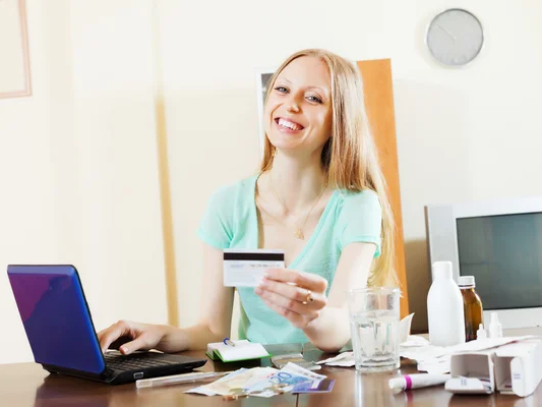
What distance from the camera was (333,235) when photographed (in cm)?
177

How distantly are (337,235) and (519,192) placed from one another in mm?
2044

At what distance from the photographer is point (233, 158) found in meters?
3.56

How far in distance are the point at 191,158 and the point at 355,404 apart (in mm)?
2709

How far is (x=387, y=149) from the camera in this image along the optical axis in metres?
3.23

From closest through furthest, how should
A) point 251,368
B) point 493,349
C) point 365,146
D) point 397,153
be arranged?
point 493,349
point 251,368
point 365,146
point 397,153

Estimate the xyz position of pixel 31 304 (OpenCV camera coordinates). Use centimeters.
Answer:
(-42, 18, 130)

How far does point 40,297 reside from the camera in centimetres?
125

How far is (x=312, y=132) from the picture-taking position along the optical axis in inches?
69.9

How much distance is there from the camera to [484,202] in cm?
309

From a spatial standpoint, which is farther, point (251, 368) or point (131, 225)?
point (131, 225)

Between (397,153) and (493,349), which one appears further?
(397,153)

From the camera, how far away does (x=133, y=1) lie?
3526mm

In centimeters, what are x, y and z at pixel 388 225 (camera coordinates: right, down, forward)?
(29, 5, 180)

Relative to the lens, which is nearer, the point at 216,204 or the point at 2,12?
the point at 216,204

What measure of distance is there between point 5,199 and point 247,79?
1303 millimetres

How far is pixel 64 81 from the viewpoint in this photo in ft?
11.8

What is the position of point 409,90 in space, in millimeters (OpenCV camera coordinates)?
(654, -536, 3519)

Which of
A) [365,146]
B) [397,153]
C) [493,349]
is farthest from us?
[397,153]

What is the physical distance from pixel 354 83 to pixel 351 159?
188 mm

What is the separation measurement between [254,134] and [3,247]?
1.32m

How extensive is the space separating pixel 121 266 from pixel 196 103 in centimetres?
85

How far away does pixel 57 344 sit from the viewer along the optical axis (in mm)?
1291
